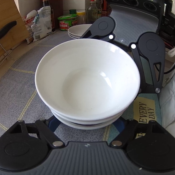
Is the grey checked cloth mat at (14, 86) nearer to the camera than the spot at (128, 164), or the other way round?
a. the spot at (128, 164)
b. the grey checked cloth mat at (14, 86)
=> a
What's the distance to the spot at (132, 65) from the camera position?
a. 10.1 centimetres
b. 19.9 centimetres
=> a
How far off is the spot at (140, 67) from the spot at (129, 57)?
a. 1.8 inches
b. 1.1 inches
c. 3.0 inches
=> b
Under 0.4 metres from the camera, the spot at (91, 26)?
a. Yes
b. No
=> a
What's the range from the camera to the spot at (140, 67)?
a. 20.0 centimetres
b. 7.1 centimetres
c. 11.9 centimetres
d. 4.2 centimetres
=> c
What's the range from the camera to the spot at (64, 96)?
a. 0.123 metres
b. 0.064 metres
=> a
